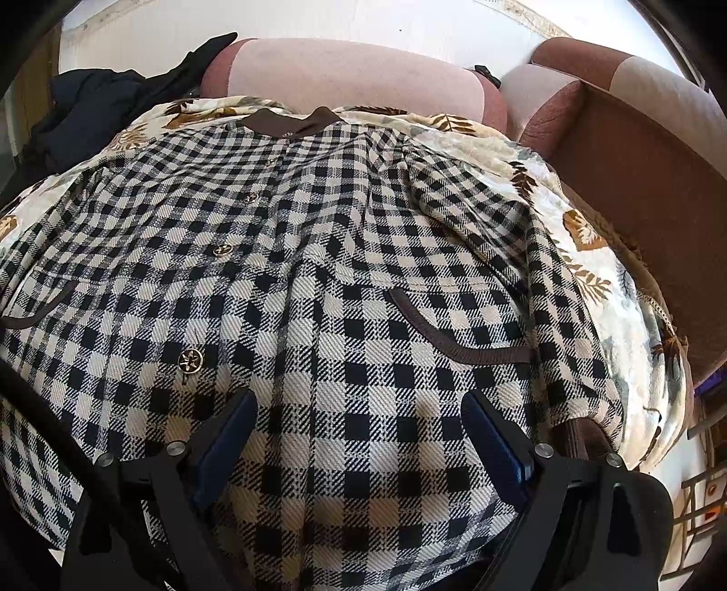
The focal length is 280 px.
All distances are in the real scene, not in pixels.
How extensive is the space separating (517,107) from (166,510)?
0.937 metres

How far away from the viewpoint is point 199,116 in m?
0.412

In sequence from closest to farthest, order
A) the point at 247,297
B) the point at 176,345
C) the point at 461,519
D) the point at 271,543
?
the point at 271,543 → the point at 461,519 → the point at 176,345 → the point at 247,297

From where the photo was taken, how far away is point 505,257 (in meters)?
0.235

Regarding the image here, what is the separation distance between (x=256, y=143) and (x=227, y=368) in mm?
338

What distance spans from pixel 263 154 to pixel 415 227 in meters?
0.216

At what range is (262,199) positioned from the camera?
229 mm

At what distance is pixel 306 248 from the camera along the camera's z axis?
0.561 feet

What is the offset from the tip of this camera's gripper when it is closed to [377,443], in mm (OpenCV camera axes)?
(7, 25, -6)

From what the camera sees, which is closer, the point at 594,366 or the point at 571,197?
the point at 594,366

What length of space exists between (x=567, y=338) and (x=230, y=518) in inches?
8.83

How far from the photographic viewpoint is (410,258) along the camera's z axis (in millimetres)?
220

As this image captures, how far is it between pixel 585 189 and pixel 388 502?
0.774 meters

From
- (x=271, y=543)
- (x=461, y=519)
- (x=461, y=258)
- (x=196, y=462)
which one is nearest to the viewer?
(x=196, y=462)

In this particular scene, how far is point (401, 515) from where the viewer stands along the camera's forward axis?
0.106m

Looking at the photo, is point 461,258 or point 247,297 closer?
point 247,297

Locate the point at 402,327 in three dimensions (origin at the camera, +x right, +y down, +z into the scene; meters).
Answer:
(0.025, 0.008, 0.165)

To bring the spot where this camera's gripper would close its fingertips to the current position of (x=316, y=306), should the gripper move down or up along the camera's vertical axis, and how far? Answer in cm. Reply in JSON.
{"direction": "up", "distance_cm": 4.0}

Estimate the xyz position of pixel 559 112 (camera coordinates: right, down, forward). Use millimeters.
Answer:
(547, -552, 464)

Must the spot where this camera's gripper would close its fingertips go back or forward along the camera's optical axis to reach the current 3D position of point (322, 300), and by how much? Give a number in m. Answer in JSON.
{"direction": "forward", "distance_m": 0.027}

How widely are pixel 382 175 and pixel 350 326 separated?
0.736 feet

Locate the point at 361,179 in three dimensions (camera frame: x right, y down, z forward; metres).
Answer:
(0.002, -0.128, 0.246)

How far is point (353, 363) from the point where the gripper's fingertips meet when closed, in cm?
2.1

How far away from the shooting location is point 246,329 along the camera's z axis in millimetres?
144

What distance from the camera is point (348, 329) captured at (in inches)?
6.25

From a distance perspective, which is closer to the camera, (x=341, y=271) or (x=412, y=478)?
(x=412, y=478)

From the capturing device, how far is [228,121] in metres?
0.412
